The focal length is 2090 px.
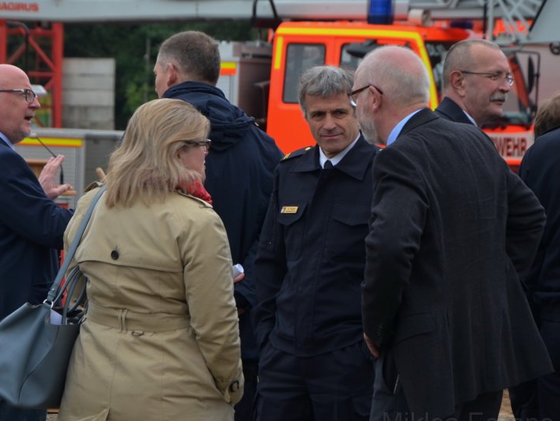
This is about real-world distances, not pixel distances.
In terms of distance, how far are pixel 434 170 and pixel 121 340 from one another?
1.17m

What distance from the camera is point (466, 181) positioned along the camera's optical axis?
6.76m

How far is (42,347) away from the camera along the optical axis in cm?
711

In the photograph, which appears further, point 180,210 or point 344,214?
point 344,214

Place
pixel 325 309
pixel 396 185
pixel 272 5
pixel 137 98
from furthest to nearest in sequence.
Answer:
pixel 137 98
pixel 272 5
pixel 325 309
pixel 396 185

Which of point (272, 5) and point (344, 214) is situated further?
point (272, 5)

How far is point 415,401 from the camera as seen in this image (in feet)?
21.2

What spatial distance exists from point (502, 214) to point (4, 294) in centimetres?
261

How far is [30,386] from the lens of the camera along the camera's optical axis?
7.05m

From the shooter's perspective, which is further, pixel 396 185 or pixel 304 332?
pixel 304 332

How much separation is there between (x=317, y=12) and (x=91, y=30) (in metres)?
37.3

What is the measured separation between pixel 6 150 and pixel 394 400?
2744 mm

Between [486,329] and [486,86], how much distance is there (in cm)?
217

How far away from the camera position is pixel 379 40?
2361 centimetres

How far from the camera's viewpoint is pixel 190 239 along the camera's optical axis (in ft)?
22.1

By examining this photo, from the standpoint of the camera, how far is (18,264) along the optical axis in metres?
8.87

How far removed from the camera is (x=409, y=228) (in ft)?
20.9

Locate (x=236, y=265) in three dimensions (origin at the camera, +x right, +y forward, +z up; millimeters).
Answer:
(-172, 8205, -216)

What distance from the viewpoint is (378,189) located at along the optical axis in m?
6.61

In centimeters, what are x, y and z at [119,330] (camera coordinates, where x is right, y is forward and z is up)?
(-53, 687, -39)

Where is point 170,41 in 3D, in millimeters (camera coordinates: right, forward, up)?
(-485, 9250, 746)

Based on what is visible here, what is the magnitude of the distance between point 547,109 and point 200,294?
148 inches

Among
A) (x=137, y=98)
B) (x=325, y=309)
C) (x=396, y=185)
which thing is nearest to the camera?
(x=396, y=185)
